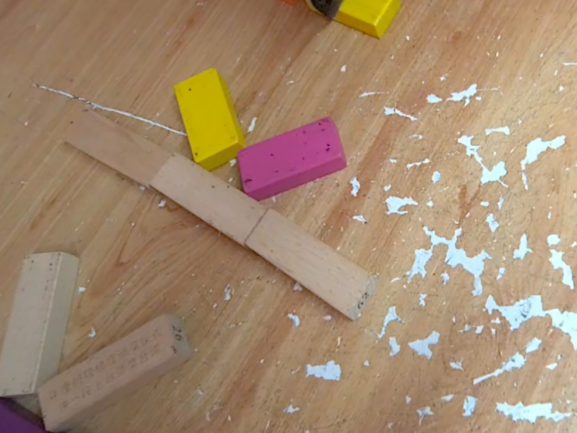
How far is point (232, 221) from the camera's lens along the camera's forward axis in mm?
331

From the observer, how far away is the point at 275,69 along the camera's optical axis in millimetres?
377

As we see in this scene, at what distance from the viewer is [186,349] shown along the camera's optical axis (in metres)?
0.323

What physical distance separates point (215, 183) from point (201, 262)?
0.045 metres

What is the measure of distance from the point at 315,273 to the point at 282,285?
0.092ft

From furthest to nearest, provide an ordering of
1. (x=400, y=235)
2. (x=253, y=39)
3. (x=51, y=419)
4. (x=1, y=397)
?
(x=253, y=39) > (x=1, y=397) > (x=51, y=419) > (x=400, y=235)

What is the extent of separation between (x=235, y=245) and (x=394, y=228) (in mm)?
97

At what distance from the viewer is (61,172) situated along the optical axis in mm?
410

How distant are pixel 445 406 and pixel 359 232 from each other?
4.14 inches

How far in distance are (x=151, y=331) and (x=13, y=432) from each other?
82 mm

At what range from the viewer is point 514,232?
276 mm

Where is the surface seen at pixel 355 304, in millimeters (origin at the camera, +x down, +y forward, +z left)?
(44, 285, -37)

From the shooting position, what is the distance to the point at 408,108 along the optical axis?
32.9 centimetres

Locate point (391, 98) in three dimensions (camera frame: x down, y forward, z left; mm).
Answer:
(-72, 336, -66)

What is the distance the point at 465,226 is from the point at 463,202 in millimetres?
14

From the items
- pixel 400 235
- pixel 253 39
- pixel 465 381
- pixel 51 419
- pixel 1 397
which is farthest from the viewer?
pixel 253 39

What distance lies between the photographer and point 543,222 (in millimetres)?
271

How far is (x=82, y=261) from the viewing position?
0.377 m

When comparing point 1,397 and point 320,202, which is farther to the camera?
point 1,397

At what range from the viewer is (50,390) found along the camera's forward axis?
1.101 feet

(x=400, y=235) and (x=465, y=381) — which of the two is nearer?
(x=465, y=381)

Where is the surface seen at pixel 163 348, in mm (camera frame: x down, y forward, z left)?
(66, 319, 61)

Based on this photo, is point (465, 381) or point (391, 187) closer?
point (465, 381)
